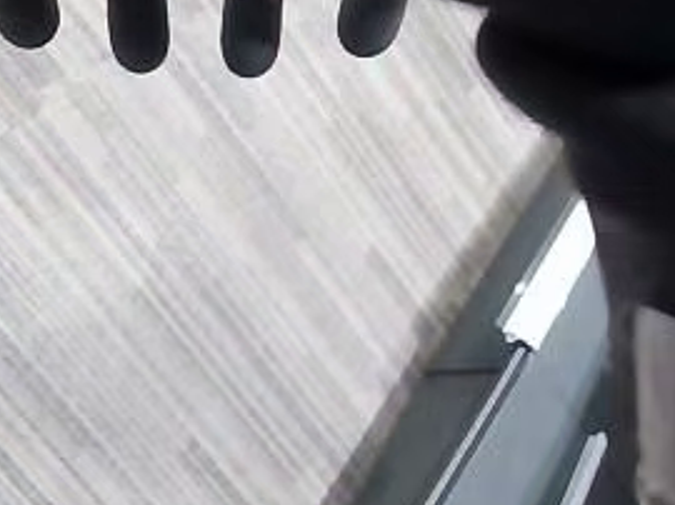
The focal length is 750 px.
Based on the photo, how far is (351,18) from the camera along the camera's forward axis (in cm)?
17.4

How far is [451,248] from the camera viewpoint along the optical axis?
908 millimetres

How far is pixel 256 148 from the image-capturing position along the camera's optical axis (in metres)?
0.75

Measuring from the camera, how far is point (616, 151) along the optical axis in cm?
6.8

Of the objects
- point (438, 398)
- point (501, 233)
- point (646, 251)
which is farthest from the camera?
point (501, 233)

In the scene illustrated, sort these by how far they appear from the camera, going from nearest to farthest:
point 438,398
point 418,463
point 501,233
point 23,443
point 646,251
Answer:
point 646,251
point 23,443
point 418,463
point 438,398
point 501,233

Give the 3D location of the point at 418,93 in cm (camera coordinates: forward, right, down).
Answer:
(91.2, 9.2, -18.7)

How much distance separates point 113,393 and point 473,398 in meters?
0.34

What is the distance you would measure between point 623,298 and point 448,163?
860 mm

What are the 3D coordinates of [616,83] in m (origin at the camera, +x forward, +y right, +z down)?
(0.064, 0.022, -0.013)

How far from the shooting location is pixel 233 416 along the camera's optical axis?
2.256ft

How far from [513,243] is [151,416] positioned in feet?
1.65

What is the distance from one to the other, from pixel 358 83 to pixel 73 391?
46.1cm

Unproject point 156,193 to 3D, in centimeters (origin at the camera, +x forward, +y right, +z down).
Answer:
(67.0, -16.4, -5.4)

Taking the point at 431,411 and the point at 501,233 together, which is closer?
the point at 431,411

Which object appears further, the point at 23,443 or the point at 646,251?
the point at 23,443

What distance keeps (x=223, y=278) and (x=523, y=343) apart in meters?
0.29

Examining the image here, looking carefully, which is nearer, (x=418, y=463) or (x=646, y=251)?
(x=646, y=251)

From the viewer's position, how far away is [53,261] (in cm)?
60.0

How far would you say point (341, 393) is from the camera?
30.34 inches

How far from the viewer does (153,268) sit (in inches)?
25.88

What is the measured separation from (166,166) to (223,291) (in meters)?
0.13

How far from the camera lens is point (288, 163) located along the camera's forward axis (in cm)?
77.4
